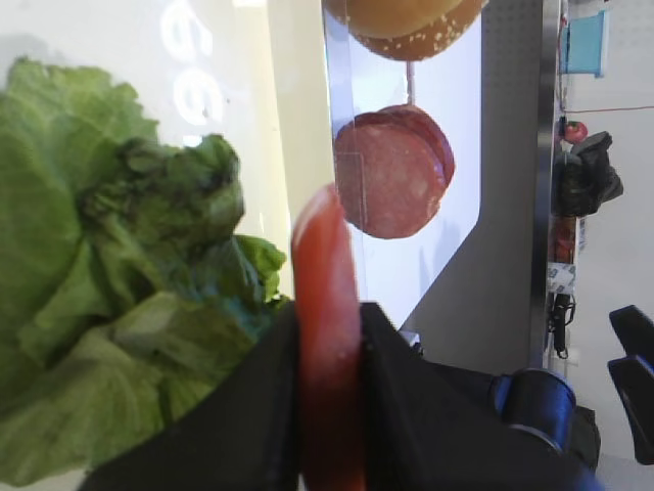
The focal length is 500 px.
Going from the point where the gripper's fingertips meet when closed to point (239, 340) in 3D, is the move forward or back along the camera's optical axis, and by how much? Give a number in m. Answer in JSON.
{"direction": "forward", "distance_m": 0.019}

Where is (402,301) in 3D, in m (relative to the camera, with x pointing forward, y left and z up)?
(0.433, -0.064, -0.069)

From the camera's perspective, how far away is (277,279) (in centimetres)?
17.9

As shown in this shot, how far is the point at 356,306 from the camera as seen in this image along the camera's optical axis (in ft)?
0.332

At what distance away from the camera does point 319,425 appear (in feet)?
0.307

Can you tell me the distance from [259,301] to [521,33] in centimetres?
126.1

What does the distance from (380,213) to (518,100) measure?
1.139 m

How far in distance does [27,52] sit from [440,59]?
0.405 metres

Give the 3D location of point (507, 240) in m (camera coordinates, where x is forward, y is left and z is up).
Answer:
(1.398, -0.498, -0.053)

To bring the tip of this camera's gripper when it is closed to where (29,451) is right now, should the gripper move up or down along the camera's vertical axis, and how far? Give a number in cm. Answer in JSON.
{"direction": "down", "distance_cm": 2.8}

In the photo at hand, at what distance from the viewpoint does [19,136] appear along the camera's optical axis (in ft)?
0.331

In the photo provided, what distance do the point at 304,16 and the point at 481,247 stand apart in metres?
1.292

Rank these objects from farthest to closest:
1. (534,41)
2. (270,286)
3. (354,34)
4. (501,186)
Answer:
(501,186)
(534,41)
(354,34)
(270,286)

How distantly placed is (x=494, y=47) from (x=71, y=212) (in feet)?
4.270

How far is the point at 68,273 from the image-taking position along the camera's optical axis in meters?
0.102

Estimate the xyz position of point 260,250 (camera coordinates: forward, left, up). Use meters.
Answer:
(0.172, 0.023, -0.010)

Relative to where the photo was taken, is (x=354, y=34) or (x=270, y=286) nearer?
(x=270, y=286)

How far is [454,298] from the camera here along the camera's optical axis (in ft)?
4.968

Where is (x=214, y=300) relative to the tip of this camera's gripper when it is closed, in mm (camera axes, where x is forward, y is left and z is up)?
(17, 32, 6)

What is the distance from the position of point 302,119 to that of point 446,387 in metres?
0.181

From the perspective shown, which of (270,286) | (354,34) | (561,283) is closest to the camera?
(270,286)

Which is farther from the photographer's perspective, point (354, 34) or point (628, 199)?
point (628, 199)

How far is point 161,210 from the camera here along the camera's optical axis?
11.5 centimetres

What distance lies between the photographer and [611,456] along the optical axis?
2009 mm

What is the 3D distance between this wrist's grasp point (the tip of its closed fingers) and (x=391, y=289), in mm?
293

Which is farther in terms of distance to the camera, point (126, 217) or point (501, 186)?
point (501, 186)

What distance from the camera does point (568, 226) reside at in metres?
1.572
